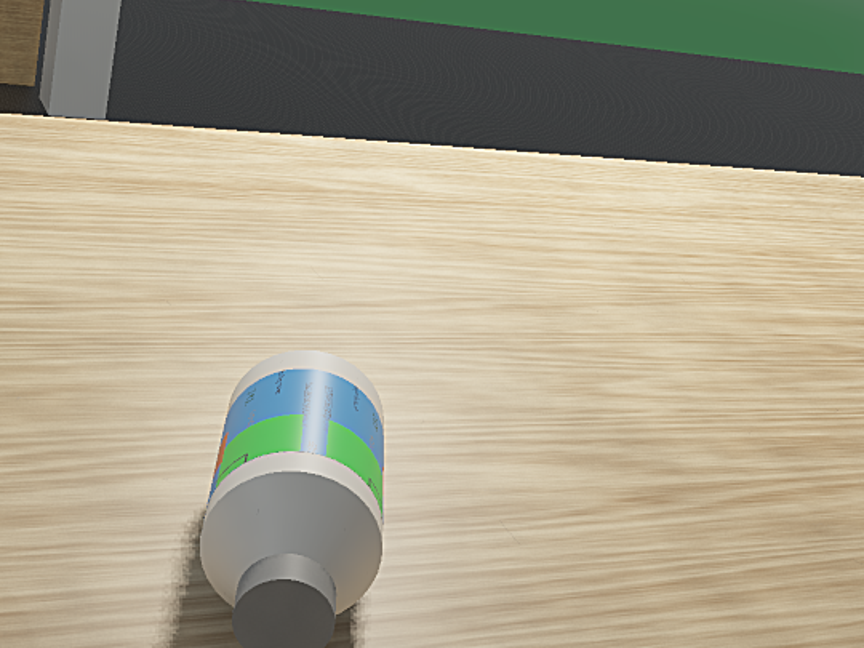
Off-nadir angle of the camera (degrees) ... 66
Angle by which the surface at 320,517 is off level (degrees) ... 37
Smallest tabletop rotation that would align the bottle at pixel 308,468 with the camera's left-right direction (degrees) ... 88
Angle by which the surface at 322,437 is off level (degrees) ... 7
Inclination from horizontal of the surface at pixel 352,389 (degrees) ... 28
